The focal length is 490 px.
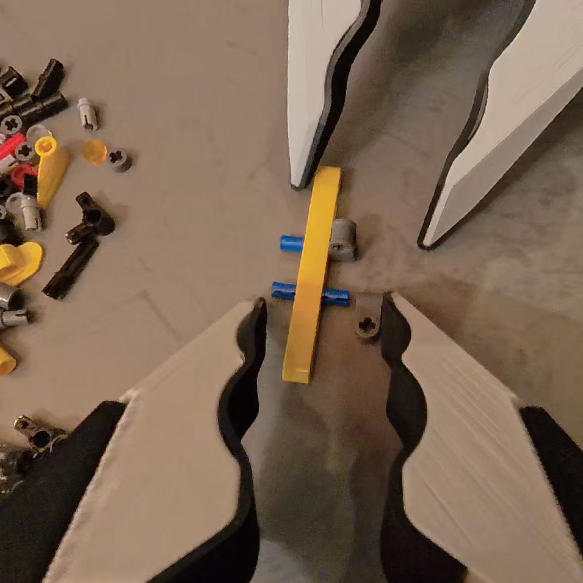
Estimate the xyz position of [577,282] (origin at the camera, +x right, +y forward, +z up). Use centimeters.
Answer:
(9.0, 14.9, 0.2)

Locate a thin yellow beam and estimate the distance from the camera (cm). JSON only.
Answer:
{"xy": [313, 277], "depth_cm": 15.1}

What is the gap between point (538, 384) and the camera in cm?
14.0

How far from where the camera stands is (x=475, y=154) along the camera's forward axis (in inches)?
5.28

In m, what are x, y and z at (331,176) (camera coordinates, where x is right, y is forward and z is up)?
(0.014, 0.165, 0.036)

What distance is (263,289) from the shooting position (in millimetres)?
160

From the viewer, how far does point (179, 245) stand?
0.169 m

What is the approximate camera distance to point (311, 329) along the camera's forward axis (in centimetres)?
14.7

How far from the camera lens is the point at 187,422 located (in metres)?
0.089

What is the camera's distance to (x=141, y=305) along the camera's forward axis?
0.163 m

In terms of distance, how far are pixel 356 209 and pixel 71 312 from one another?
0.325 ft

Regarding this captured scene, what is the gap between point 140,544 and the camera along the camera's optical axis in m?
0.066

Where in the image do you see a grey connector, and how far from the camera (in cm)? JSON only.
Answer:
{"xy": [343, 240], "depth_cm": 15.4}
